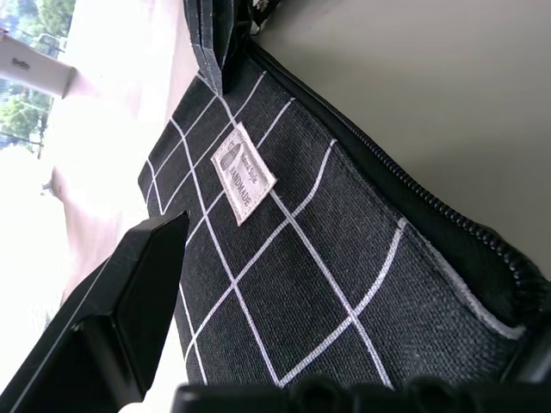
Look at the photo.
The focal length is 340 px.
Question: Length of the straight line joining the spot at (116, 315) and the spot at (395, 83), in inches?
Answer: Roughly 4.0 inches

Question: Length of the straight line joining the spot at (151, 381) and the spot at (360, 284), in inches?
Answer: Roughly 2.3 inches

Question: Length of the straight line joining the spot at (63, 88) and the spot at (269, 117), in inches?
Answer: Roughly 16.7 inches

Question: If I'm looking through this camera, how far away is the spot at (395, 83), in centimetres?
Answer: Roughly 10.9 centimetres

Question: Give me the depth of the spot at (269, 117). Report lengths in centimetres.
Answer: Roughly 14.6 centimetres

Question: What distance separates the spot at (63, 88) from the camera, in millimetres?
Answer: Roughly 444 millimetres

